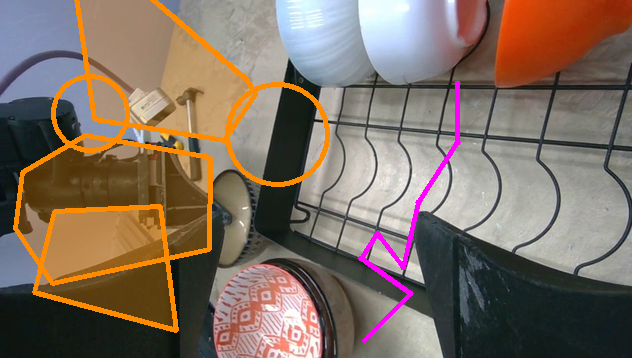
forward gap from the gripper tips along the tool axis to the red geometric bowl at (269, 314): 2.1 cm
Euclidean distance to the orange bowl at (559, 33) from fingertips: 14.7 cm
